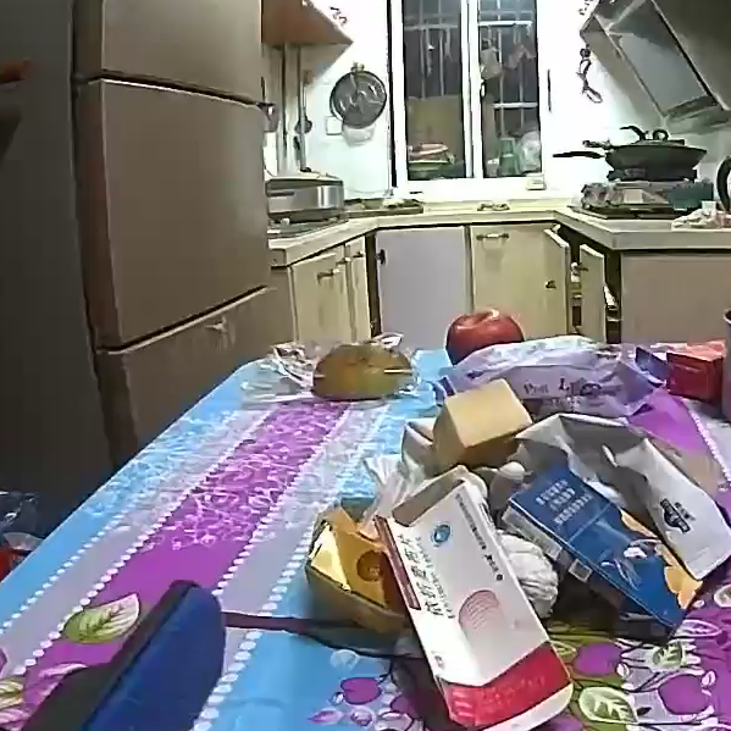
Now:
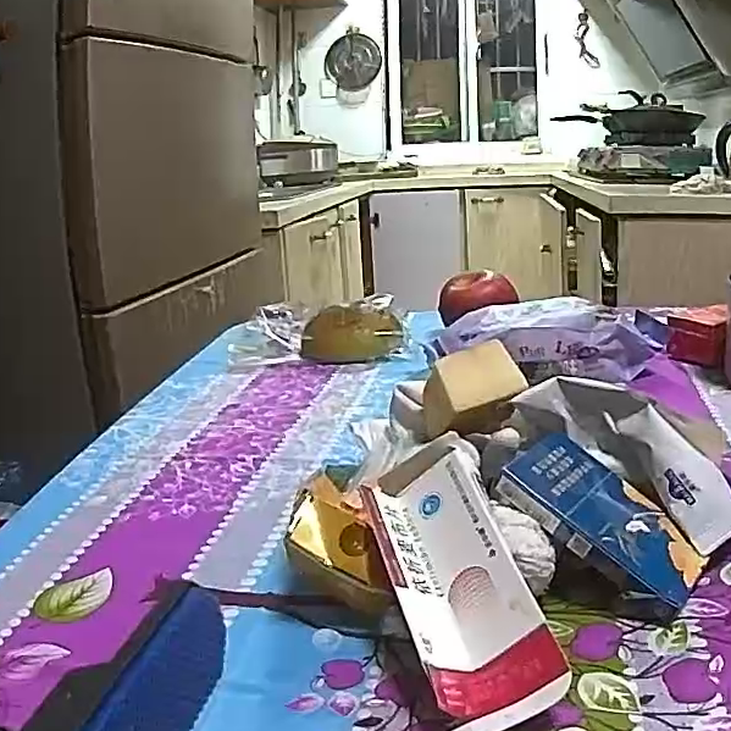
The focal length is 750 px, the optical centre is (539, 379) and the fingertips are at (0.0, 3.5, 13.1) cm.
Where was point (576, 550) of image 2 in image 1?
[578, 576]
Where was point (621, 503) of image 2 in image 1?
[620, 531]
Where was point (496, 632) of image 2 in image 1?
[502, 651]
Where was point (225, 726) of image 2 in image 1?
out of view
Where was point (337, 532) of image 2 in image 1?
[354, 559]
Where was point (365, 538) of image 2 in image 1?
[380, 565]
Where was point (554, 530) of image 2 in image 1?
[557, 556]
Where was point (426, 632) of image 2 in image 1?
[438, 650]
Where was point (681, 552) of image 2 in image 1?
[676, 576]
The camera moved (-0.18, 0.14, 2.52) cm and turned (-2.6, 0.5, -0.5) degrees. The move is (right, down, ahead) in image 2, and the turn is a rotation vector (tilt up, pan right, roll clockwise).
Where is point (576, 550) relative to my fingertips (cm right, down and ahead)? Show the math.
Match in image 1: (578, 576)
Lens distortion: too large to triangulate
Depth ≈ 32.5 cm
Right of the camera ≈ 1.7 cm
Down from the camera ≈ 7.6 cm
Offset = (right, down, depth) − fingertips = (1.7, 7.6, 32.5) − (0.0, 3.5, 13.1) = (1.7, 4.1, 19.4) cm
Between the fingers? no
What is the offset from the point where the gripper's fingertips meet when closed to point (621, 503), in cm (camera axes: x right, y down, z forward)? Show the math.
Match in image 1: (620, 531)
Lens distortion: small
Corrected for the turn = (620, 531) rotated by (2.6, -0.5, 0.5) degrees = (612, 496)
Shift in x = 612 − 621 = -9 px, too small to triangulate
Depth ≈ 34.8 cm
Right of the camera = (x − centre x) × depth ÷ focal length = (621 − 539) × 34.8 ÷ 750 = 3.8 cm
Down from the camera = (y − centre y) × depth ÷ focal length = (503 − 379) × 34.8 ÷ 750 = 5.8 cm
Offset = (right, down, depth) − fingertips = (3.8, 5.8, 34.8) − (0.0, 3.5, 13.1) = (3.8, 2.3, 21.7) cm
Between the fingers? no
